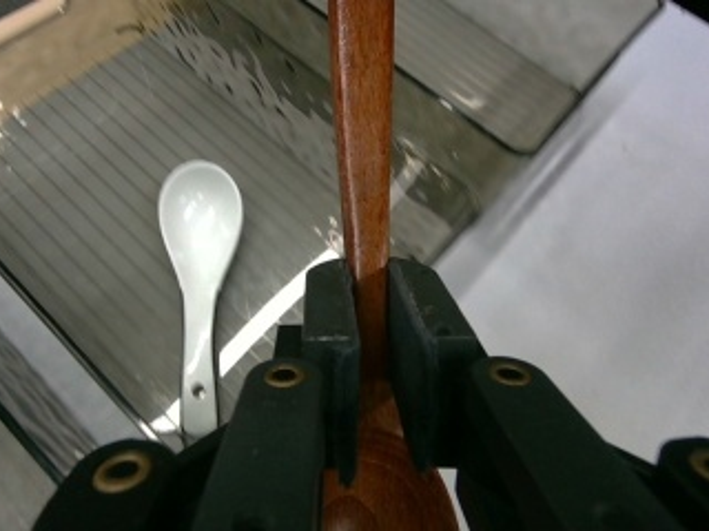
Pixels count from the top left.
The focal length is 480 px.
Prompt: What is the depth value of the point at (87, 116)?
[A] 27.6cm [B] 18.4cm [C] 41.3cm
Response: A

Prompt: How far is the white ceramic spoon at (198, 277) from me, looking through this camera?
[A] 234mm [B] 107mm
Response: A

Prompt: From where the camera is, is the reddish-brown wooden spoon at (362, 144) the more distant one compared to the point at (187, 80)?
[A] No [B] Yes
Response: A

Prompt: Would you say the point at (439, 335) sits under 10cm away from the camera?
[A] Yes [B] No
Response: A

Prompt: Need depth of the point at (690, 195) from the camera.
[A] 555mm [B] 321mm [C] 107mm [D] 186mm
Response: B

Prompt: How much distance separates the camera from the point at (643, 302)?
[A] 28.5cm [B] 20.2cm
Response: A

